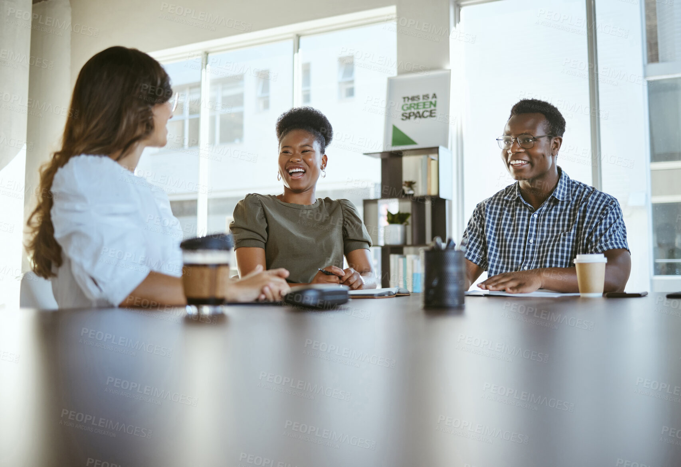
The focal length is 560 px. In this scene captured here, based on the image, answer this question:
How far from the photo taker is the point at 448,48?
4.39 meters

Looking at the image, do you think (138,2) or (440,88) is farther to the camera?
(138,2)

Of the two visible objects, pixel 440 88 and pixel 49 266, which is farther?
pixel 440 88

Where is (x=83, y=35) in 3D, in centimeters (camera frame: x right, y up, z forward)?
(-272, 210, 589)

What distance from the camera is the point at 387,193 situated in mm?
4352

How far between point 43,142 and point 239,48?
2308 mm

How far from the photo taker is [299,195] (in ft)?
7.74

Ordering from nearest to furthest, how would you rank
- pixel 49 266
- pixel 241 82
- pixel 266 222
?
pixel 49 266
pixel 266 222
pixel 241 82

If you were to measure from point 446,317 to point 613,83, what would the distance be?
12.8 feet

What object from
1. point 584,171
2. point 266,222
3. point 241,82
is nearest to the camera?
point 266,222

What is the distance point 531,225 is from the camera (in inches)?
85.0

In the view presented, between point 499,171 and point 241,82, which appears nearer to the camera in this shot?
point 499,171

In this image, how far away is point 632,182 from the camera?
396 cm

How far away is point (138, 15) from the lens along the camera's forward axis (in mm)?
5703

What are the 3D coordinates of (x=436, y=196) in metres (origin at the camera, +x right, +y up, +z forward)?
(0.71, 0.28, 4.11)

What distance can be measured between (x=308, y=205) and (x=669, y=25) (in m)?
3.20

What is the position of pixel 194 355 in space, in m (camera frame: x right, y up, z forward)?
(-0.12, -0.10, 0.47)

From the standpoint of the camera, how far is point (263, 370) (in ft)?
1.35

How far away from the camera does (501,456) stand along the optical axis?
10.2 inches

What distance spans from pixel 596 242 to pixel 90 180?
1.66 m

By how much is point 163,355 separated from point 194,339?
11 centimetres

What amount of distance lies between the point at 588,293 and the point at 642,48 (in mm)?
3309

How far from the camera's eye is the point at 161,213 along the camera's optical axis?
1.33m
